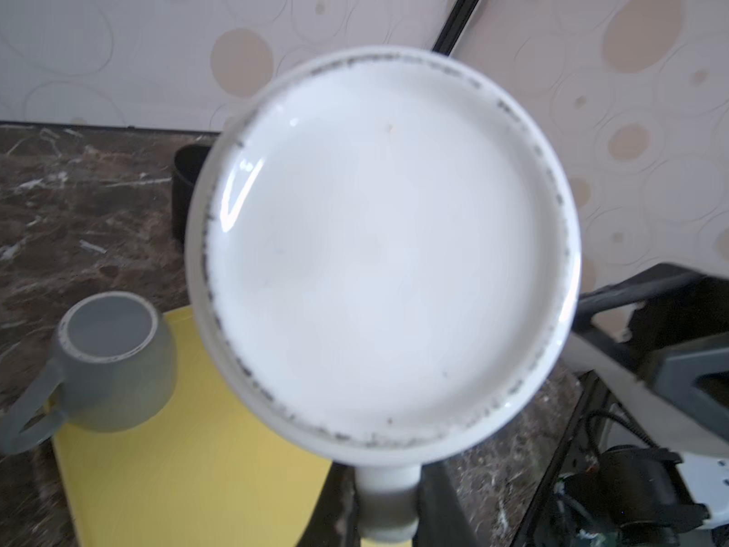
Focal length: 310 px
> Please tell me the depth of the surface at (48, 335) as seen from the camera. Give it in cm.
29.8 cm.
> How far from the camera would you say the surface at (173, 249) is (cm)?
39.3 cm.
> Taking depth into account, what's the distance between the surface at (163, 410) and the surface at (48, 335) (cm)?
12.1 cm.
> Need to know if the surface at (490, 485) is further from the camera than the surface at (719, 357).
Yes.
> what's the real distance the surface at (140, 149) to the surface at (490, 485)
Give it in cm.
64.1 cm.
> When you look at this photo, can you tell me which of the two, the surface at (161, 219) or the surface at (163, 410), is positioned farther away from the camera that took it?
The surface at (161, 219).
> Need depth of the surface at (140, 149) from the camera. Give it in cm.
46.1 cm.
